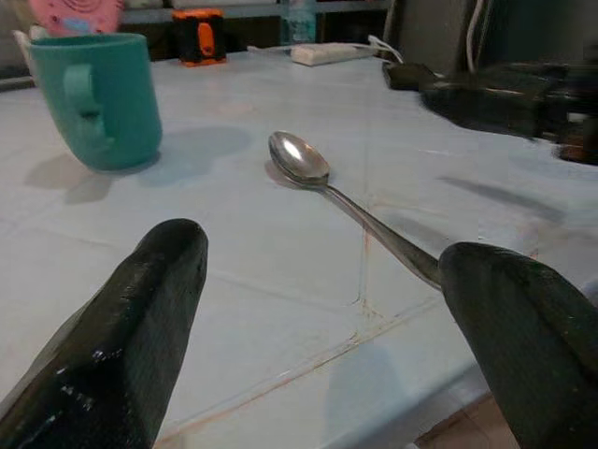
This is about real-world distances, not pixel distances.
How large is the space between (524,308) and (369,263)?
5.55 inches

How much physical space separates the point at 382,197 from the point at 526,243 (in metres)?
0.094

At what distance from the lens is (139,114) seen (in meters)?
0.284

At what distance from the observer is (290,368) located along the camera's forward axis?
0.155 m

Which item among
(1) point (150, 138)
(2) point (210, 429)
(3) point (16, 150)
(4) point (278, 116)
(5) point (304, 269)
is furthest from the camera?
(4) point (278, 116)

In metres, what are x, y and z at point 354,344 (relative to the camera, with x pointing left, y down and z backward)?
(-0.023, 0.053, -0.165)

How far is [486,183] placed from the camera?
0.291m

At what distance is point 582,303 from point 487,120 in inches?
5.00

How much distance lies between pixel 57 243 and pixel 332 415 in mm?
188

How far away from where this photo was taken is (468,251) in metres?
0.094

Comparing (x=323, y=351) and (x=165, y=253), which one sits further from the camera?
(x=323, y=351)

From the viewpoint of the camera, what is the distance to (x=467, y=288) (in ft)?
0.298

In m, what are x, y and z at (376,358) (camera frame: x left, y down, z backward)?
(-0.031, 0.057, -0.159)

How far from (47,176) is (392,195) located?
0.271m

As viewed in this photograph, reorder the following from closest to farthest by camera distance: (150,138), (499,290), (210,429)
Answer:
(499,290)
(210,429)
(150,138)

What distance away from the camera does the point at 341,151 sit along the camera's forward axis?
0.343m

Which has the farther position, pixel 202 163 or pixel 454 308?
pixel 202 163

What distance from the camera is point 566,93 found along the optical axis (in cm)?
15.2

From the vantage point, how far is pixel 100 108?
0.254 metres

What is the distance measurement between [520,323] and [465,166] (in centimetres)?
27.3

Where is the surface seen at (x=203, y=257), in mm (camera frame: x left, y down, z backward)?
(26, 9, -99)

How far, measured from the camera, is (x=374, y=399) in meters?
0.144

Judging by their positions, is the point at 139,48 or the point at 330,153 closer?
the point at 139,48
